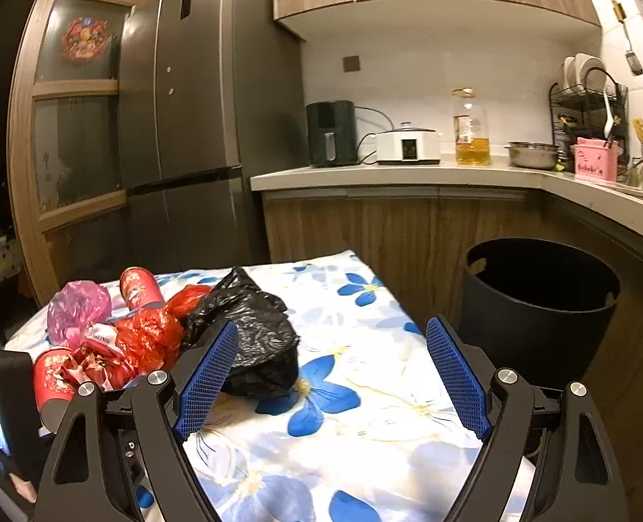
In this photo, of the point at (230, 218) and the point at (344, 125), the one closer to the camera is the point at (230, 218).
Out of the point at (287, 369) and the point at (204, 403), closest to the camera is the point at (204, 403).
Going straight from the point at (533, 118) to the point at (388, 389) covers 146.6 cm.
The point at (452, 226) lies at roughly 79.4 cm from the camera.
